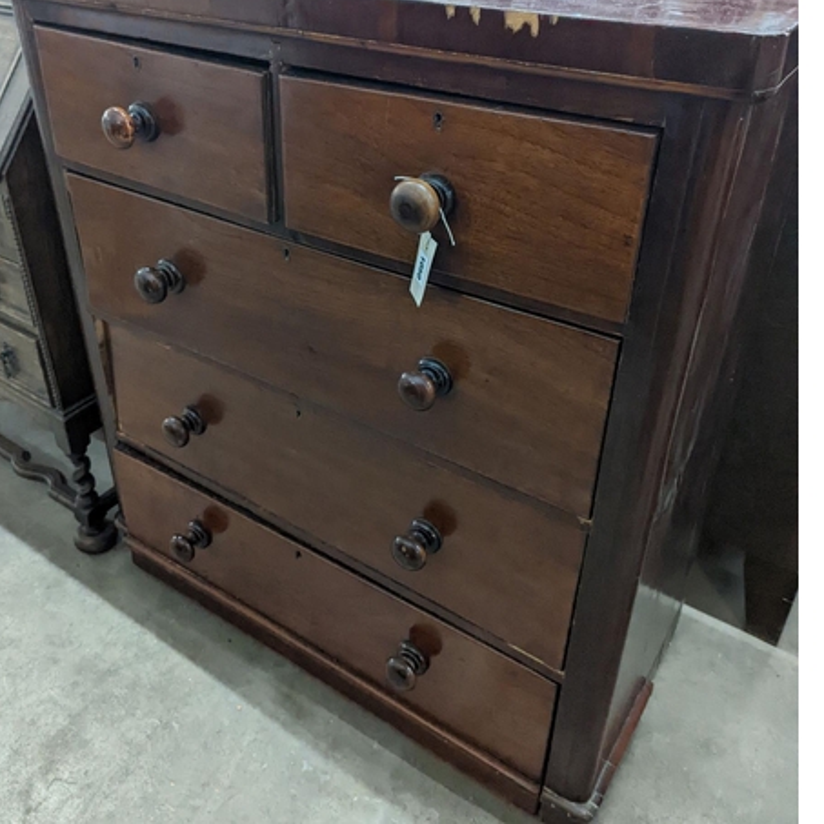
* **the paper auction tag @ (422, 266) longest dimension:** 7cm
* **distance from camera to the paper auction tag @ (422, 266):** 129cm
